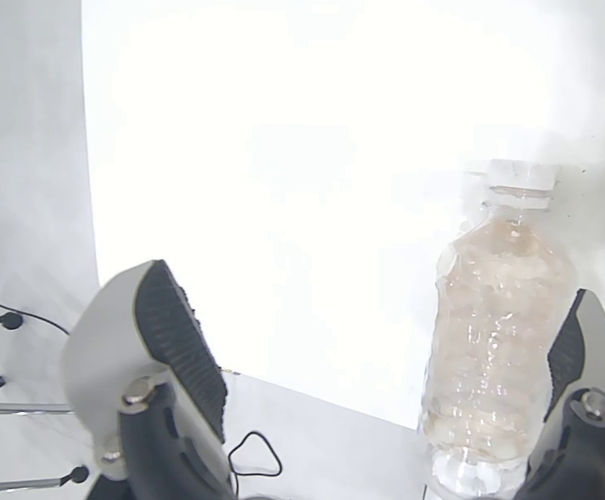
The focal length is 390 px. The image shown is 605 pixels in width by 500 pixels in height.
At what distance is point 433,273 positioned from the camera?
227 millimetres

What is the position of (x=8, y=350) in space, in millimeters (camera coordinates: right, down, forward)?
(-1123, 388, 1646)

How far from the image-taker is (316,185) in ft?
0.81

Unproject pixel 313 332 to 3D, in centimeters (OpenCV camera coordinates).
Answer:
(0.8, 5.7, 27.4)

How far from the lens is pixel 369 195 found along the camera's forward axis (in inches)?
9.19

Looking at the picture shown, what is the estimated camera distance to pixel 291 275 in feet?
0.89

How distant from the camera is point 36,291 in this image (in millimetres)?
1451

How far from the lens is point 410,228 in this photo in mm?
227

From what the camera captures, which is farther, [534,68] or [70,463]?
[70,463]

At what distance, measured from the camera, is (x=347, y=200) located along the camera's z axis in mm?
241

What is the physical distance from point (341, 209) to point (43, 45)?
1280 millimetres

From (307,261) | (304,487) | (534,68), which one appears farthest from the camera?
(304,487)

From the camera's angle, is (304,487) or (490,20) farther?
(304,487)

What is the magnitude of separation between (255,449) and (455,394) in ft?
3.75

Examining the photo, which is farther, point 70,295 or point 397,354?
point 70,295

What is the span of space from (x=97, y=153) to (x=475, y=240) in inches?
11.05

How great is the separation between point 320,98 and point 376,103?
1.35 inches

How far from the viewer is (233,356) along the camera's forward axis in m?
0.31

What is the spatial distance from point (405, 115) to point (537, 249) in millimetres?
101

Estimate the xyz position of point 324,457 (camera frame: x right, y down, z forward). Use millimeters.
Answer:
(56, 582, 1072)

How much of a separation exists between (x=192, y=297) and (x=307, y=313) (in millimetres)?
97

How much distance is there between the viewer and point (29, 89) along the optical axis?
4.044 feet

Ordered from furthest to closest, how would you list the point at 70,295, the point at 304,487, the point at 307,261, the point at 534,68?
the point at 70,295 > the point at 304,487 > the point at 307,261 > the point at 534,68
